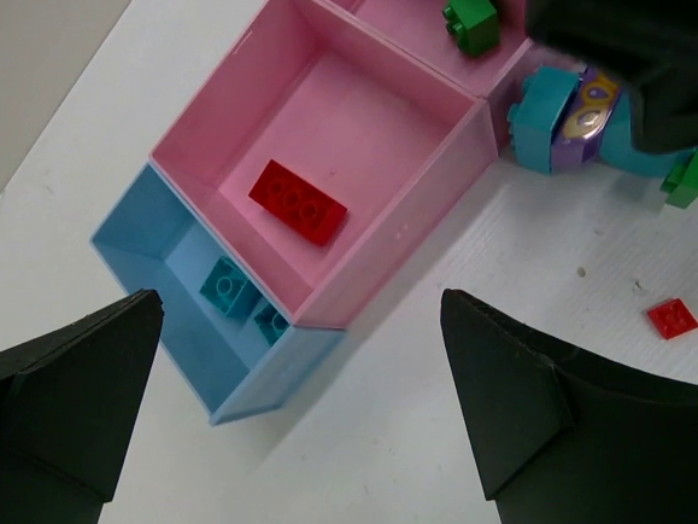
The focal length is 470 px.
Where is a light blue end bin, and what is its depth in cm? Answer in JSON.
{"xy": [186, 255], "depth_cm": 38.2}
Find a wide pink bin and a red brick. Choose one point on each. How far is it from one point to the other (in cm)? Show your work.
Wide pink bin: at (336, 110), depth ≈ 34.7 cm
Red brick: at (298, 202), depth ≈ 32.5 cm
Offset across the image ≈ 7.5 cm
Depth offset = 34.7 - 32.5 = 2.2 cm
Distance = √(offset across the image² + depth offset²) = √(7.5² + 2.2²) = 7.8 cm
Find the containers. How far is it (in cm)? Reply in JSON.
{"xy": [399, 240], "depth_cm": 27.8}
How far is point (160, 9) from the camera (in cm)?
46.3
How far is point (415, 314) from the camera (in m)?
0.298
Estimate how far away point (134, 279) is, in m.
0.328
